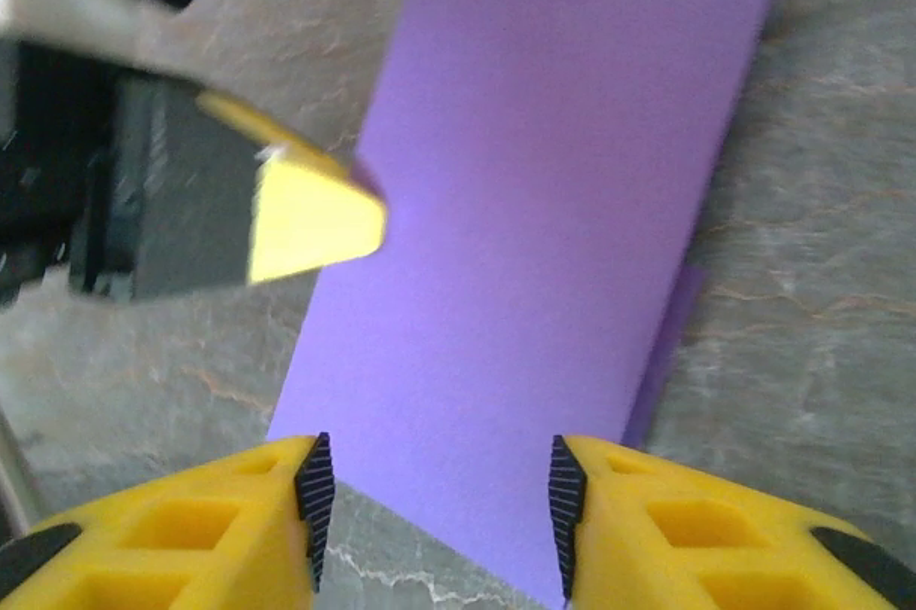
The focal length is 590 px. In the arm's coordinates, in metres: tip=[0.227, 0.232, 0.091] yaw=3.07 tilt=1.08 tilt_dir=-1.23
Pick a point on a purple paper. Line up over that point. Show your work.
Purple paper: pixel (576, 33)
Going straight down, the gripper lands at: (627, 497)
Offset right in the image ≈ 0.020 m (as if seen from straight overhead; perspective puts the point's pixel left of the landing spot)
Offset up in the image ≈ 0.112 m
Image right, in the arm's axes = (cos(yaw), sin(yaw)) = (cos(3.07), sin(3.07)) = (-0.997, 0.072)
Image up, in the arm's axes = (-sin(yaw), cos(yaw)) = (-0.072, -0.997)
Move = offset right × image right + offset up × image up = 0.020 × (-0.997, 0.072) + 0.112 × (-0.072, -0.997) = (-0.028, -0.110) m
Target = tip + move = (0.227, 0.232) + (-0.028, -0.110) = (0.199, 0.122) m
Distance to move = √((-0.028)² + (-0.110)²) = 0.114 m
Lined up already (within 0.02 m)? 0.114 ≥ 0.02, so no
